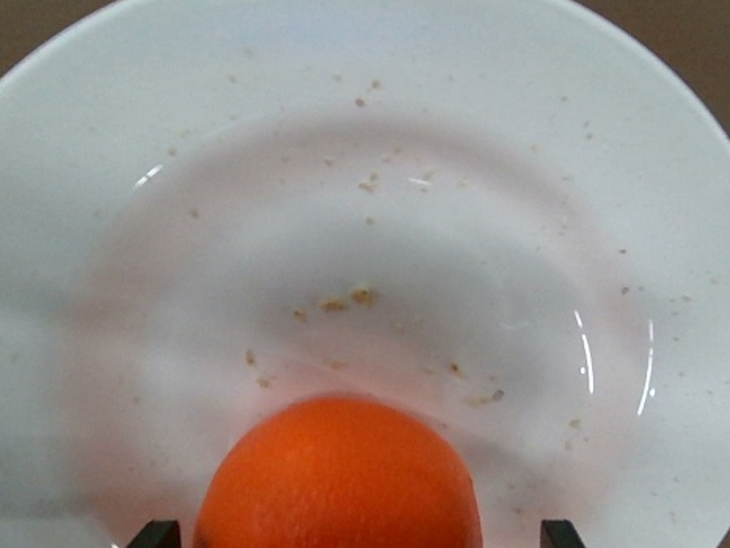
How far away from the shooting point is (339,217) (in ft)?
0.526

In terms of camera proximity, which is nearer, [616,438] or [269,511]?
[269,511]

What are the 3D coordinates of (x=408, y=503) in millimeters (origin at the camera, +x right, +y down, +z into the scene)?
(10, 52, 136)

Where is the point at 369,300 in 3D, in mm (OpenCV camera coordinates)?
(1, 8, 170)

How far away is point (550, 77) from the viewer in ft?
0.441

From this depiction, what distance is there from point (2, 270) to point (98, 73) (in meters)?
0.054

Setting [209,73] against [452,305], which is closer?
[209,73]

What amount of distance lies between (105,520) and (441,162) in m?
0.142

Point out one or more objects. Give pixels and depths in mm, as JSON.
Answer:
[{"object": "orange", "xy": [338, 534], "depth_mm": 130}]

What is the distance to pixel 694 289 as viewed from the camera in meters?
0.155

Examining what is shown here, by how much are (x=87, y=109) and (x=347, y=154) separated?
58 millimetres

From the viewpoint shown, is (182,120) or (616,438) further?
(616,438)

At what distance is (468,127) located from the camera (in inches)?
5.78

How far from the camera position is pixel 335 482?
0.443 feet

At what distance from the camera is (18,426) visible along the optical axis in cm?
16.3

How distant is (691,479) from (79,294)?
0.182 m

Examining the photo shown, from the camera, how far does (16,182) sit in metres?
0.136

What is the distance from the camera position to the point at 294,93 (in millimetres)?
141
